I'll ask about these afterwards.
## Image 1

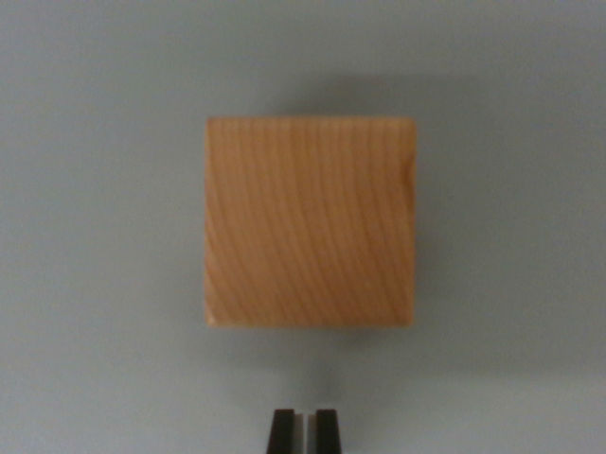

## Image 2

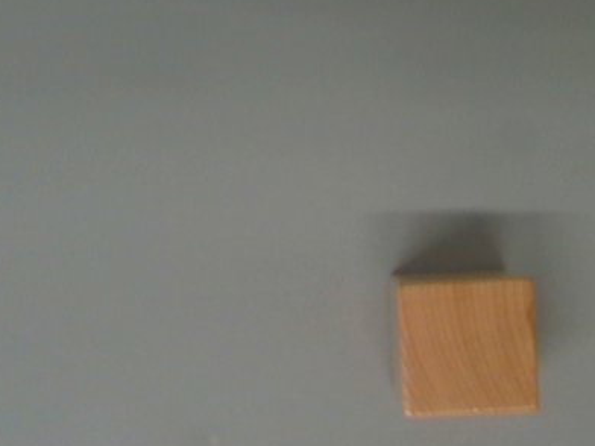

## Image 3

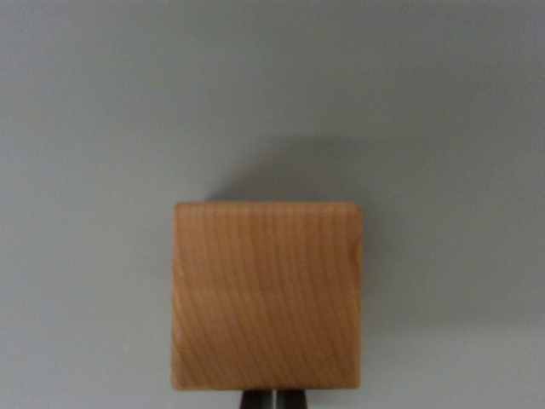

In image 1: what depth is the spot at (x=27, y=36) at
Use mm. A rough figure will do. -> 160 mm
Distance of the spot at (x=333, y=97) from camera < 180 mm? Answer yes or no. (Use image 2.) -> no
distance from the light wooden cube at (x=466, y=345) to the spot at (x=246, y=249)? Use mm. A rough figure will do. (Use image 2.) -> 92 mm
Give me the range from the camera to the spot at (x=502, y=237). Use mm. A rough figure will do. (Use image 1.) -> 164 mm
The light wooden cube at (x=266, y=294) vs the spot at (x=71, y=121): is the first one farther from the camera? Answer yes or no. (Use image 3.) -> no
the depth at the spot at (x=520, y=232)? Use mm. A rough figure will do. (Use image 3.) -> 166 mm
